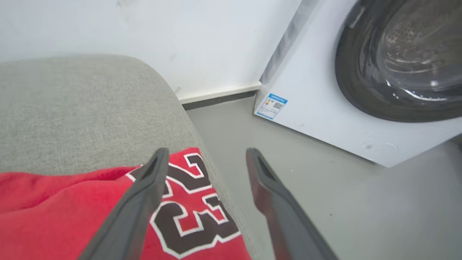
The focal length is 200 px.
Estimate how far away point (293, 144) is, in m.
0.785
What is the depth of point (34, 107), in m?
0.201
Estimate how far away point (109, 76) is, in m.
0.263
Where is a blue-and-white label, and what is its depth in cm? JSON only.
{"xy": [272, 106], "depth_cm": 75.5}
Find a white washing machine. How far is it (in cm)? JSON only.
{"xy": [361, 79], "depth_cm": 51.6}
